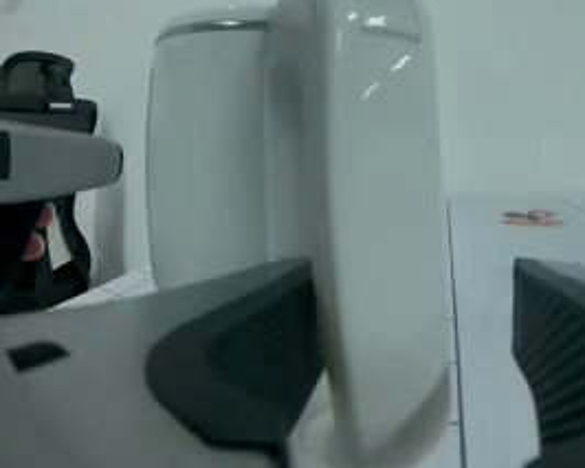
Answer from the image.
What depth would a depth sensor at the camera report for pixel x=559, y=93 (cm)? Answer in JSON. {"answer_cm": 56.0}
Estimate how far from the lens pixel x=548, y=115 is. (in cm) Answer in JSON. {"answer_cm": 59.1}
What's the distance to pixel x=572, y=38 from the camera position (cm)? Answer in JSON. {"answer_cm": 49.3}
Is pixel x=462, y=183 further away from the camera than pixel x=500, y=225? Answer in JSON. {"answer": true}
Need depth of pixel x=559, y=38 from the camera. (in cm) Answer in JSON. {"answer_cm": 50.9}
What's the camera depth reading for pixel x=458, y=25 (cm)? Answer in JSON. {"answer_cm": 61.0}
